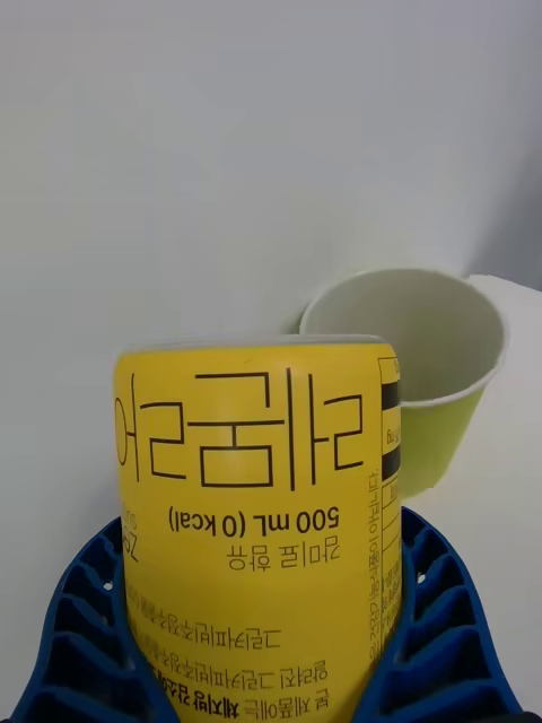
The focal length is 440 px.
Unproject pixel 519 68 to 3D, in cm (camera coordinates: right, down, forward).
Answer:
(33.1, -39.0, 58.1)

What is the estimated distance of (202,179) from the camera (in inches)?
13.58

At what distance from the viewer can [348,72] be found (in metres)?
0.394

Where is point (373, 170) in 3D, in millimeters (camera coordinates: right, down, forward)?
(112, -209, 477)

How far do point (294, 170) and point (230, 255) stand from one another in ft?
0.328

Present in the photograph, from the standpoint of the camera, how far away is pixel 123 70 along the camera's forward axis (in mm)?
273

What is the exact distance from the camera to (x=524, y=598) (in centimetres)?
46.9

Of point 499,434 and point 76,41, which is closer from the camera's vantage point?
point 76,41

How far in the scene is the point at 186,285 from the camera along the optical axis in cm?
37.5

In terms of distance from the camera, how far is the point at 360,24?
0.381 meters

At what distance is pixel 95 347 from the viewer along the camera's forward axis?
336mm

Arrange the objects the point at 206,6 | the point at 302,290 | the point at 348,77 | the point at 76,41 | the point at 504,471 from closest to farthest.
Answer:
the point at 76,41 → the point at 206,6 → the point at 348,77 → the point at 302,290 → the point at 504,471

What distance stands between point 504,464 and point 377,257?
0.318m

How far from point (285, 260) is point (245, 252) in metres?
0.057

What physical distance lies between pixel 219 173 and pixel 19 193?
0.152 metres

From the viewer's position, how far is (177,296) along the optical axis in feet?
1.223

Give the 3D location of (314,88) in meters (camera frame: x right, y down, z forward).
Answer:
(0.039, -0.236, 0.378)

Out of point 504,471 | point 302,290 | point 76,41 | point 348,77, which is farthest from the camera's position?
point 504,471

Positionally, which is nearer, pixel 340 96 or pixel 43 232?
pixel 43 232

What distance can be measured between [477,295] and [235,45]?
0.335m

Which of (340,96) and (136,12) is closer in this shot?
(136,12)

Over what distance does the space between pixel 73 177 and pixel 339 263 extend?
1.024 ft

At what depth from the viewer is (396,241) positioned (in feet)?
1.871
